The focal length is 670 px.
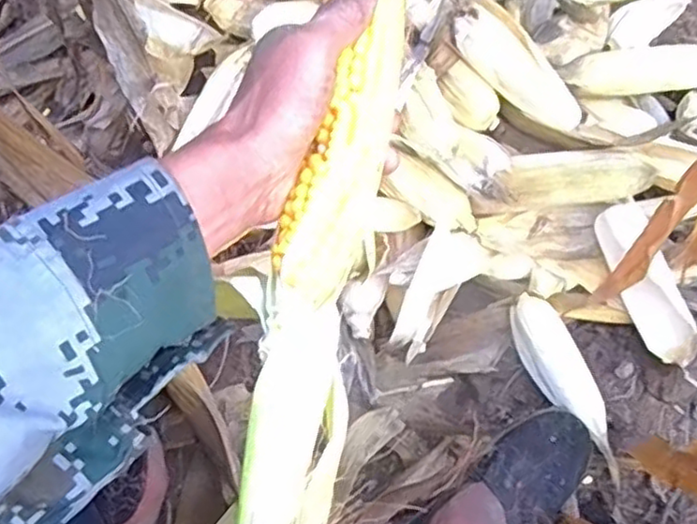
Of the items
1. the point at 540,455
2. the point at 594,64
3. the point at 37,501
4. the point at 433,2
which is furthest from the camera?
the point at 594,64

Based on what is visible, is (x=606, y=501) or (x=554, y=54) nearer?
(x=606, y=501)

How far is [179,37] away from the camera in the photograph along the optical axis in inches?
36.44

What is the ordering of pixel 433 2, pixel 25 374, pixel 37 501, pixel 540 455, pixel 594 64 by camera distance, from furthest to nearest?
1. pixel 594 64
2. pixel 433 2
3. pixel 540 455
4. pixel 37 501
5. pixel 25 374

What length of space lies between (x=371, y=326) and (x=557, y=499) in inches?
12.17

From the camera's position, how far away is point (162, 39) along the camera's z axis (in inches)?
36.33

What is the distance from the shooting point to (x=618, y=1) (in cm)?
107.6

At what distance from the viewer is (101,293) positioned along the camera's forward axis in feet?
0.94

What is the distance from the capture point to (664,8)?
1088 millimetres

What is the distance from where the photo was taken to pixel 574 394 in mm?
826

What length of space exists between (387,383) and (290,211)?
22.02 inches

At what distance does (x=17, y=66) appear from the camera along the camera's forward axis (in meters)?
0.95

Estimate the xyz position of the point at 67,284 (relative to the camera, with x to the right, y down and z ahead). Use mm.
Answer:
(-121, 10, 282)

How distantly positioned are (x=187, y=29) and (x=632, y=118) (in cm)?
65.5

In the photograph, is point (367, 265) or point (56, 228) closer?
point (56, 228)

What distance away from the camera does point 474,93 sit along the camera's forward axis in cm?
86.9

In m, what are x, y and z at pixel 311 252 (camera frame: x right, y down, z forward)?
(-0.020, -0.005, 0.350)

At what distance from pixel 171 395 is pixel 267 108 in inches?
20.73

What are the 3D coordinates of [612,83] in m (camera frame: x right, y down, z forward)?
(0.372, -0.251, 0.971)

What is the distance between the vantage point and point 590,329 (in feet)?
2.95

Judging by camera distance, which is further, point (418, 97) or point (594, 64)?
point (594, 64)

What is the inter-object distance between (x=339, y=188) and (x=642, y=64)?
799 millimetres

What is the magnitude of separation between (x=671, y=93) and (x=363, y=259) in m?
0.55
